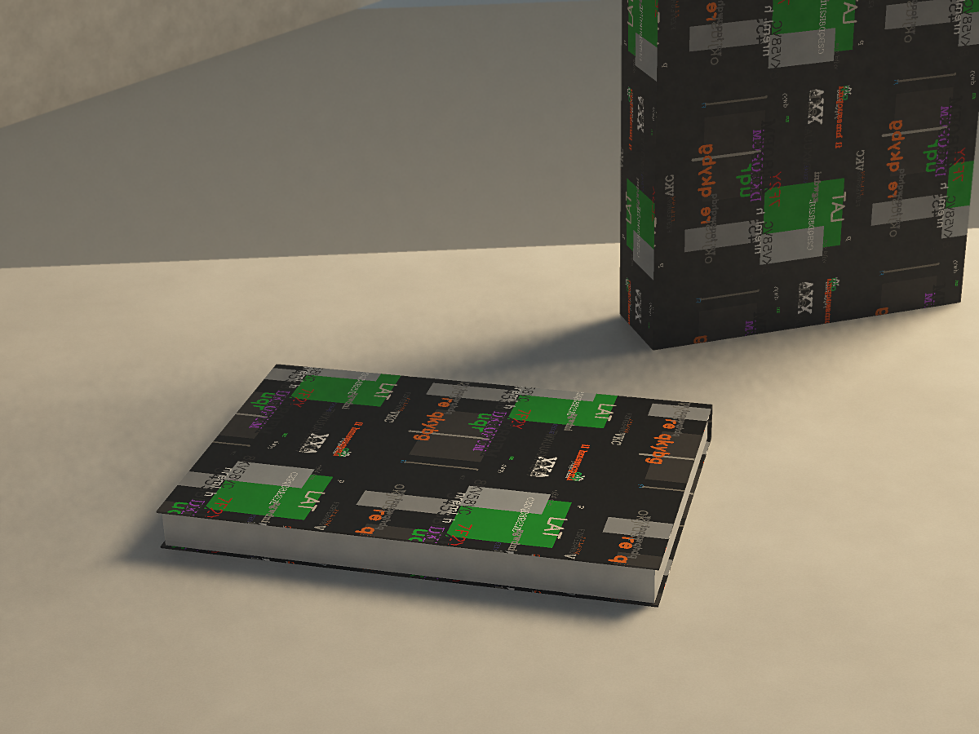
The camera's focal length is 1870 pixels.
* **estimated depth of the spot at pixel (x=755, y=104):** 101.0 centimetres
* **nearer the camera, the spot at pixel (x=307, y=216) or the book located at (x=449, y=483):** the book located at (x=449, y=483)
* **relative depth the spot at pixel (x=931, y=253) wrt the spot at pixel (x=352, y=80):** -359.9 centimetres
